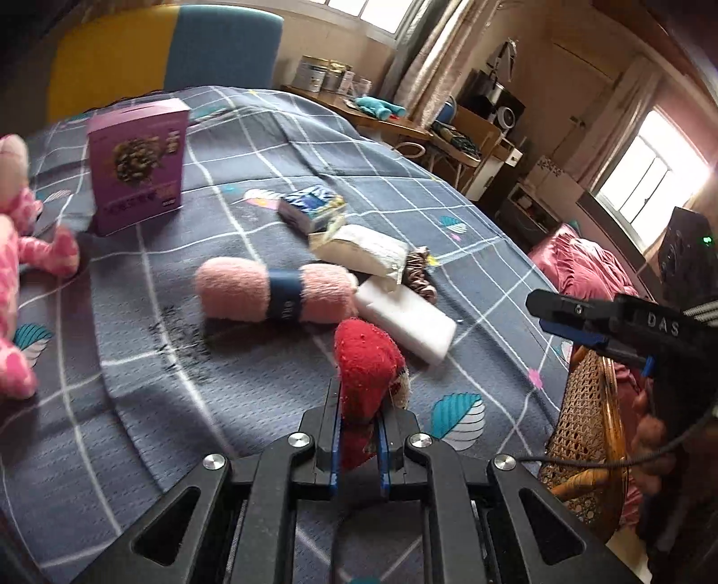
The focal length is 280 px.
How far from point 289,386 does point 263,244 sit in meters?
0.148

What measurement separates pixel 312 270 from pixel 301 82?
1159 mm

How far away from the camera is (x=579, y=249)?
1.003 m

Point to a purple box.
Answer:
(137, 166)

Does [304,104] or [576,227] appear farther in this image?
[576,227]

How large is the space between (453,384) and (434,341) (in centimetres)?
4.4

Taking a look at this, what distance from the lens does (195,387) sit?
0.148 m

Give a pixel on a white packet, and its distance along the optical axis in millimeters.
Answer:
[359,247], 253 millimeters

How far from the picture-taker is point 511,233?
2.111 m

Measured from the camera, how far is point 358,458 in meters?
0.102

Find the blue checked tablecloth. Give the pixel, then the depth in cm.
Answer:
(180,395), 13.9 cm

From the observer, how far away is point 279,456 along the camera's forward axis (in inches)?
2.68

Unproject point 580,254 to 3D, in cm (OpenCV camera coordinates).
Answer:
(100.9, -26.8, 91.9)

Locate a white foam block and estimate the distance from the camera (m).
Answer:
(404,319), 0.237 m

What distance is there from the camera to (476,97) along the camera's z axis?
1615 mm

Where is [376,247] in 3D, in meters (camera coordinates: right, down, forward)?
(0.019, -0.064, 0.263)

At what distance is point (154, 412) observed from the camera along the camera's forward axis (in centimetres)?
12.3

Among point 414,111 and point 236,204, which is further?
point 414,111

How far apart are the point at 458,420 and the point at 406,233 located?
0.261 m

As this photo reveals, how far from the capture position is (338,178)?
0.400 m

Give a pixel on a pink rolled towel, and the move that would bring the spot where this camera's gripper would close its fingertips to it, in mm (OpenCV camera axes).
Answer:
(274,292), offset (-57, -49, 56)

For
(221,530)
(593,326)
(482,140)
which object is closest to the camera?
(221,530)

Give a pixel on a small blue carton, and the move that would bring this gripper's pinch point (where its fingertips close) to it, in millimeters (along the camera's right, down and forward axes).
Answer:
[310,207], offset (-51, -152, 156)
